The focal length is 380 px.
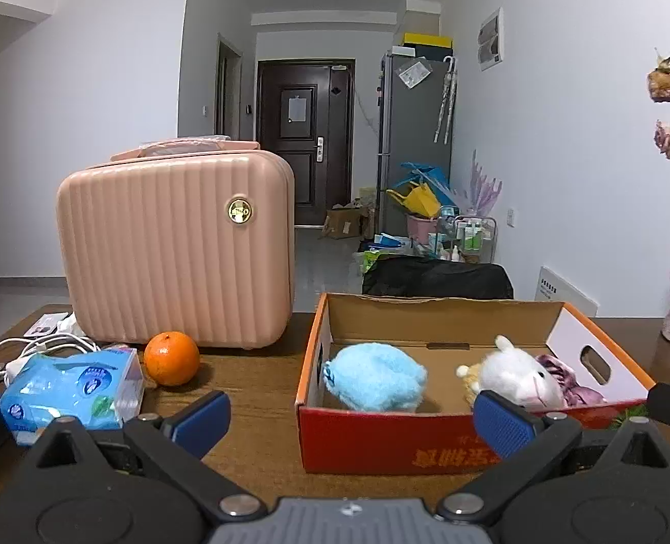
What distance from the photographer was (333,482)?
26.6 centimetres

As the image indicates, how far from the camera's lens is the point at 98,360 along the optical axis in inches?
12.06

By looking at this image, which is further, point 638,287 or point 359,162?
point 359,162

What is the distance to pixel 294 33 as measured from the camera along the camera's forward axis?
3.96 m

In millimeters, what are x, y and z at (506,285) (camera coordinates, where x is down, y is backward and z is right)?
(38, -1137, 547)

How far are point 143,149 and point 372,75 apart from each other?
4367 millimetres

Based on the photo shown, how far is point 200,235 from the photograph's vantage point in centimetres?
39.6

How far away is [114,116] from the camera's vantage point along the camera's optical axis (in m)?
2.27

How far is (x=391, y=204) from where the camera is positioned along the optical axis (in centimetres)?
292.9

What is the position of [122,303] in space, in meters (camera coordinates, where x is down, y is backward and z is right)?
(0.034, -0.420, -0.263)

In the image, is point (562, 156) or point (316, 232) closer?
point (562, 156)

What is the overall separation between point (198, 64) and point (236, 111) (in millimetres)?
1148

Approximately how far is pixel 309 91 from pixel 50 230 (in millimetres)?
3230

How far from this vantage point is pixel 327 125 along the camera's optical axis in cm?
440.3

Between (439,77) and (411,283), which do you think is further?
(439,77)

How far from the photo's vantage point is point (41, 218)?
248.3cm

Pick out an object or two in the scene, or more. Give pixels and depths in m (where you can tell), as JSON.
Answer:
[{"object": "pink hard case", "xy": [175, 249], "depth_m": 0.401}, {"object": "blue tissue pack", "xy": [74, 392], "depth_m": 0.271}, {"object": "fluffy blue toy", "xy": [375, 376], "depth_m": 0.298}, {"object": "purple satin scrunchie", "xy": [567, 385]}]

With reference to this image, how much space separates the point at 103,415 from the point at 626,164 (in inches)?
50.91
